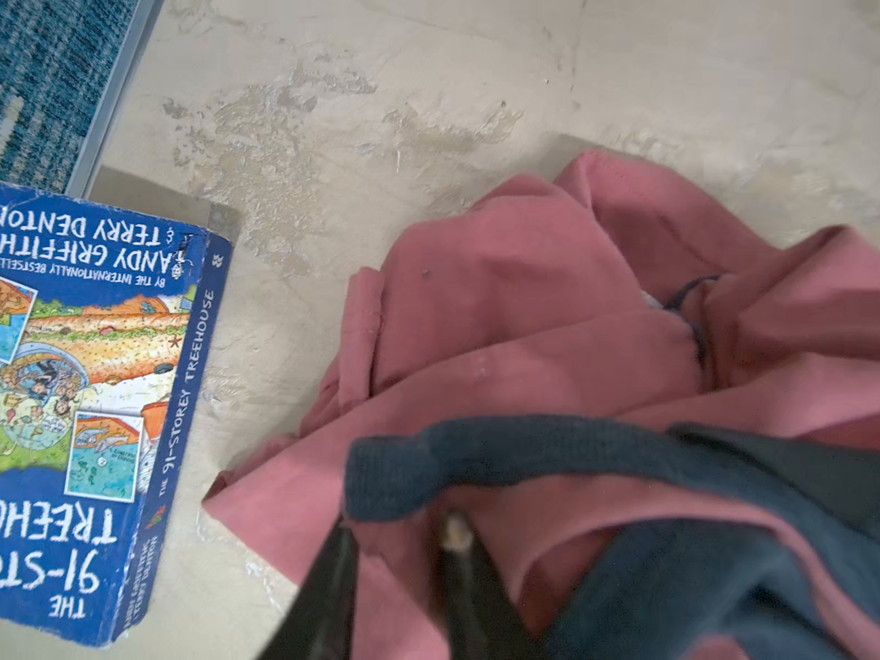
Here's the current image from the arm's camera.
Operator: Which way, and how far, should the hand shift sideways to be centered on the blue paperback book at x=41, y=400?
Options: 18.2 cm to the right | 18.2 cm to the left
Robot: 18.2 cm to the left
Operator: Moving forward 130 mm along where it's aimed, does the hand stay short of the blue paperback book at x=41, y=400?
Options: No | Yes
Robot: No
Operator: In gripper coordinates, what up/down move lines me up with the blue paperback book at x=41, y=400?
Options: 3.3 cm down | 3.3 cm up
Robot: 3.3 cm down
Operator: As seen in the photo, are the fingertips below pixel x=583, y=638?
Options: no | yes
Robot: no
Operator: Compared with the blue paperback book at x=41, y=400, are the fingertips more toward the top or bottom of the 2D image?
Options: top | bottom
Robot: bottom
